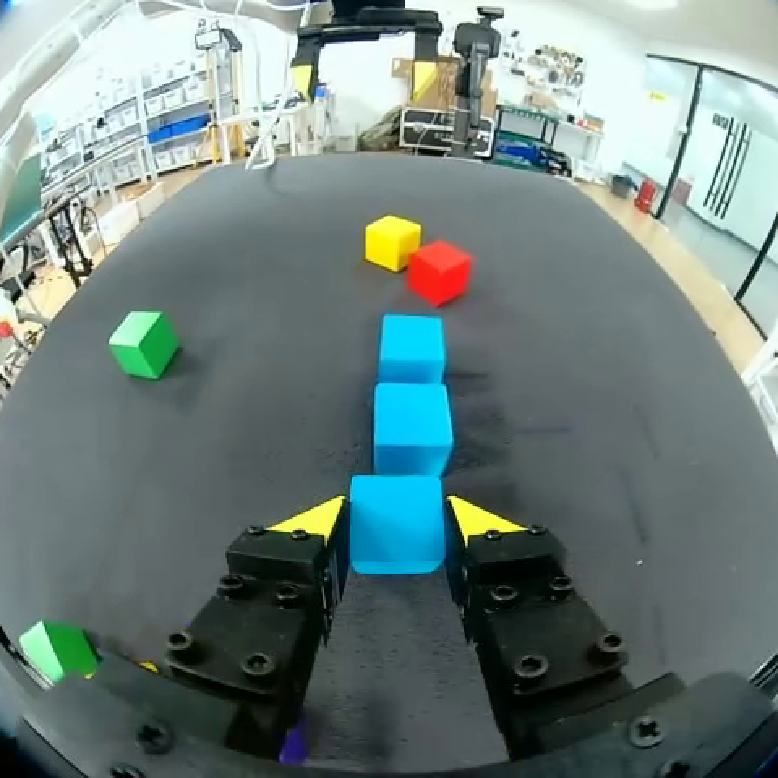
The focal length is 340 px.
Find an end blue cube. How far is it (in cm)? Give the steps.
Pixel: (410, 339)
Opposite edges: (381, 348), (444, 350)
Size in pixels = √((444 - 381)² + (350 - 348)²) = 63 px
Real size ≈ 2.9 cm
Depth = focal length · real size / size in pixels = 340 · 2.9 / 63 = 15.7 cm
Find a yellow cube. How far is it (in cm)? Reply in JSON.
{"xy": [393, 239], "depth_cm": 23.2}
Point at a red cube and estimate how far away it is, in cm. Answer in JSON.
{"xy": [440, 268], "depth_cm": 20.8}
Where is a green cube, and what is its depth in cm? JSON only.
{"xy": [145, 344], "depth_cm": 15.4}
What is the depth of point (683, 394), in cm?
18.9
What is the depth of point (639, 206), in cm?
319.1
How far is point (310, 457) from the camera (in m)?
0.148
